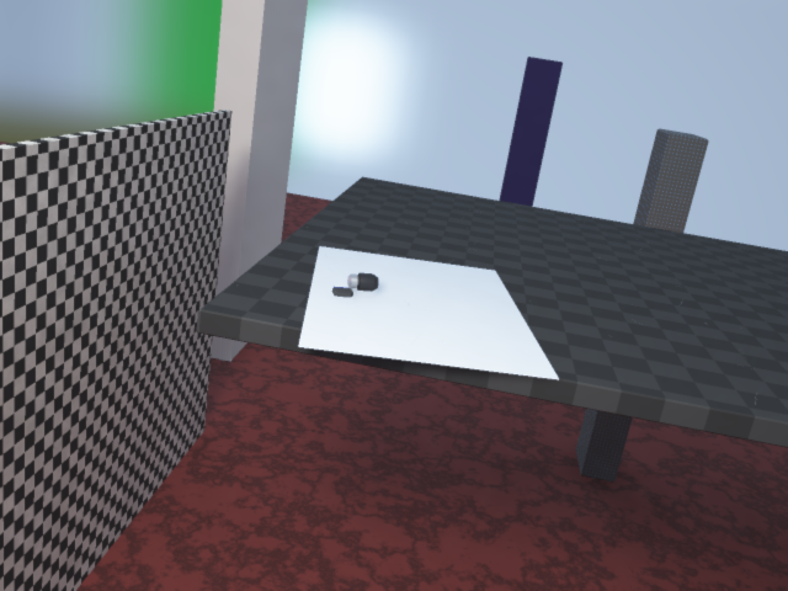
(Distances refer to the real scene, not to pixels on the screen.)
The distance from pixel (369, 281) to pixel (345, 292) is 45 mm.
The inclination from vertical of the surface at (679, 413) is 0 degrees.
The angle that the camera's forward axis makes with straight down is 72 degrees.
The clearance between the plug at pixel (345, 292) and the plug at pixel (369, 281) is 5 mm.
